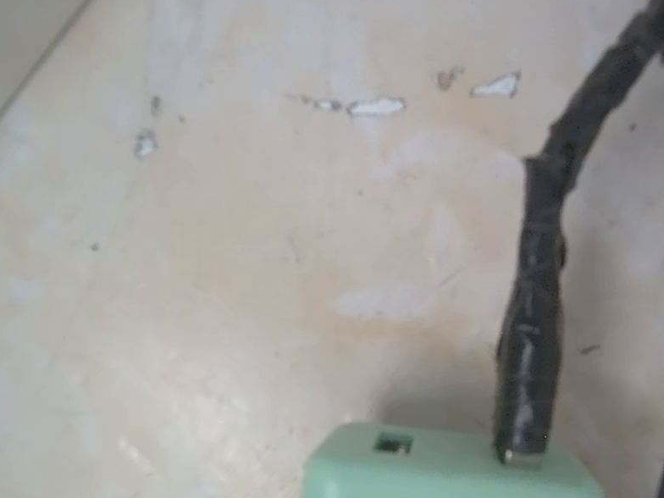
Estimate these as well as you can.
I'd like the distance from the camera to the point at (301, 421). Use cm. Round it. Reply in plain English. Answer: 11 cm.
Which is farther away in this picture, the point at (584, 384) or the point at (119, 384)? Reply in plain English. Answer: Looks like the point at (119, 384).
Find the real distance, not the image one, between the point at (119, 384) and the point at (301, 421). Use cm. Round it. Reply in plain English. Answer: Best guess: 4 cm.
depth from camera for the point at (464, 395)
Use cm. Round it. Reply in plain English. Answer: 10 cm.
